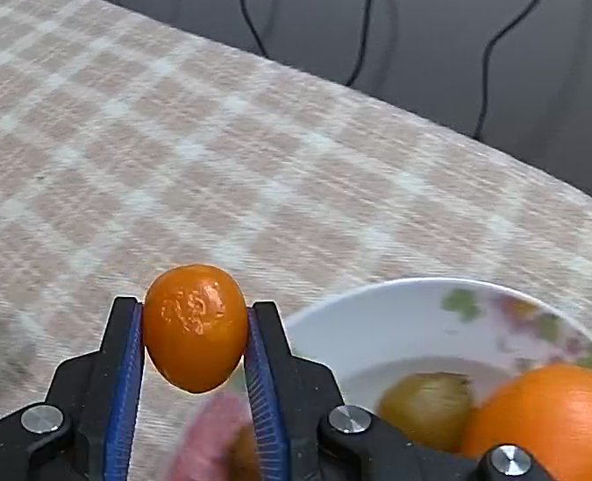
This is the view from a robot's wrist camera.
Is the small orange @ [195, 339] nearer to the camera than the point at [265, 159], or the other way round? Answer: the small orange @ [195, 339]
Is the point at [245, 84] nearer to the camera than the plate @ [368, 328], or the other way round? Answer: the plate @ [368, 328]
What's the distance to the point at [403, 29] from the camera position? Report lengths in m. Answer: about 0.441m
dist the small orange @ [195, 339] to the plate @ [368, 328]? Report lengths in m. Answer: about 0.087m
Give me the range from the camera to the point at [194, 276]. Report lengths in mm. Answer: about 118mm
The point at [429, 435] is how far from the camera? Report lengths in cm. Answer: about 16.0cm
